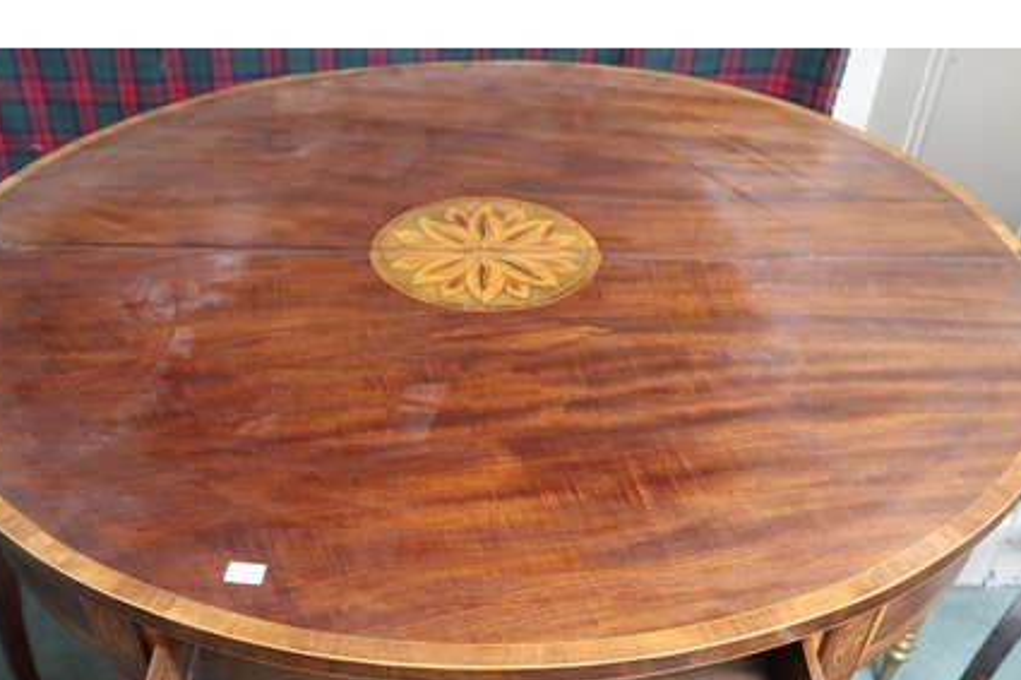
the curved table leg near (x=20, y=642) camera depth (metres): 1.73
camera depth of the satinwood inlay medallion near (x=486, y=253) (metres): 1.56
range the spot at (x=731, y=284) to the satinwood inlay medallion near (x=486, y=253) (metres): 0.24
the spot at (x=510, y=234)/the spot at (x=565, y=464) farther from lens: spot at (x=510, y=234)
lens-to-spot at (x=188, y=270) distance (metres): 1.53
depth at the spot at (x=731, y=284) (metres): 1.52
